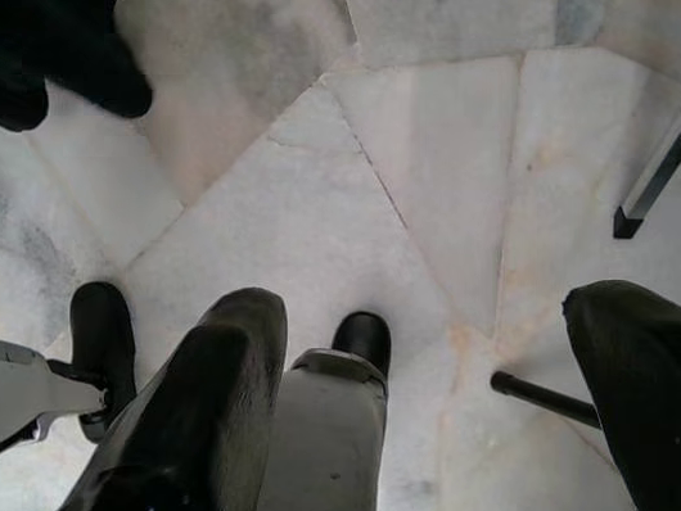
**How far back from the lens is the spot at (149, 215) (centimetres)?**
62.4 centimetres

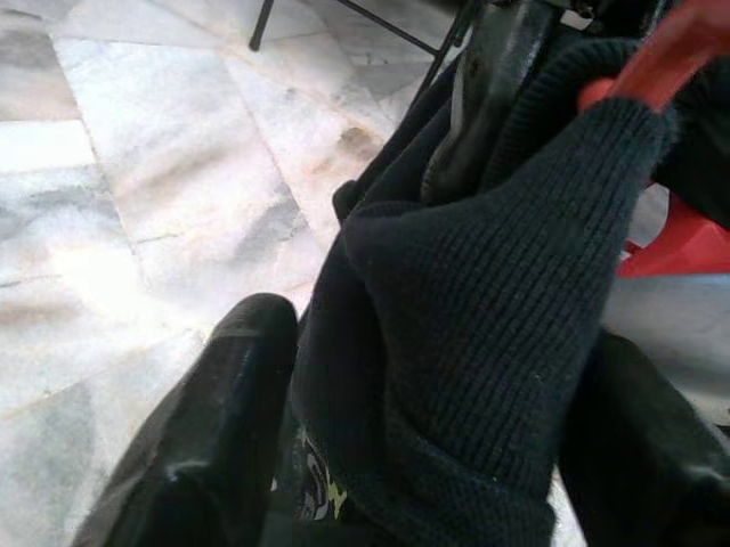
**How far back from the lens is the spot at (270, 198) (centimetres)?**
94.3 centimetres

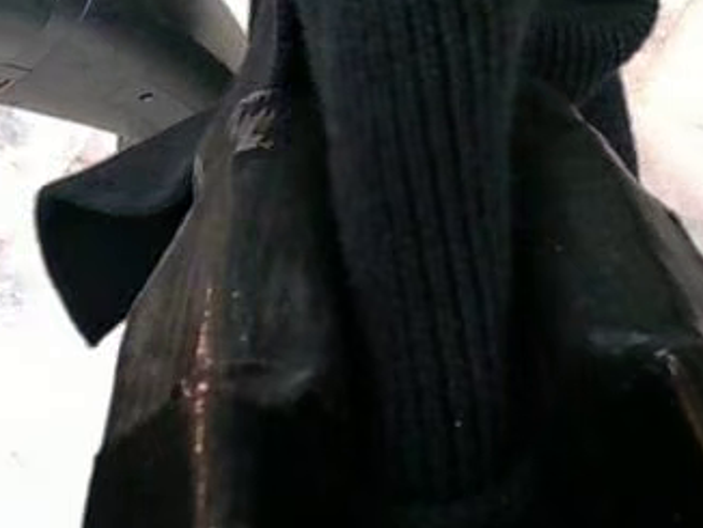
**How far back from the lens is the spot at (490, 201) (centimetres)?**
6.1 centimetres

